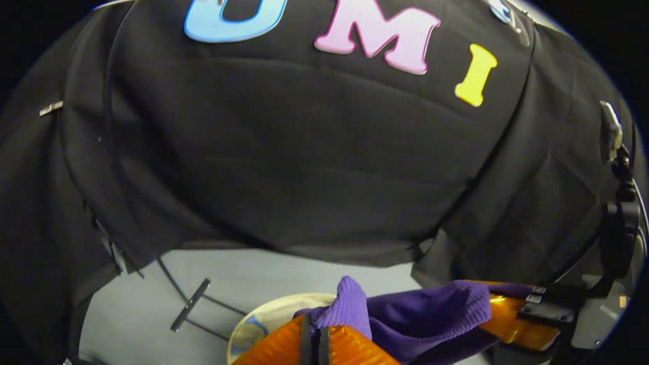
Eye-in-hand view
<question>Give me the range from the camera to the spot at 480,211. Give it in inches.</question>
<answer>34.4 inches.</answer>
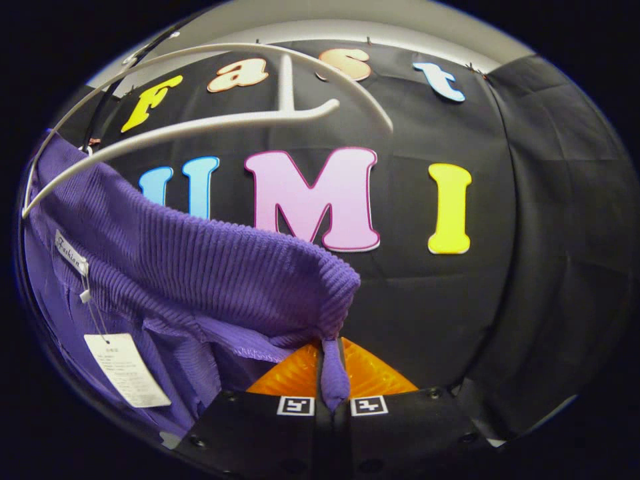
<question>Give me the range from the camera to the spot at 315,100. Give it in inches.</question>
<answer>20.5 inches.</answer>
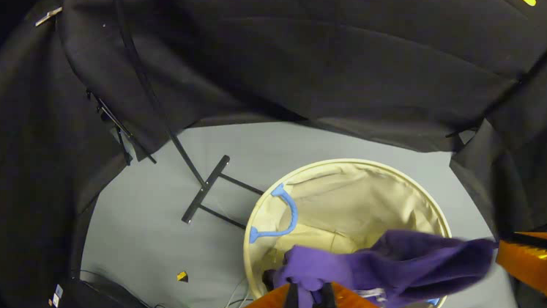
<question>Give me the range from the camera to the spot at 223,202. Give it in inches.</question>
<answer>34.7 inches.</answer>
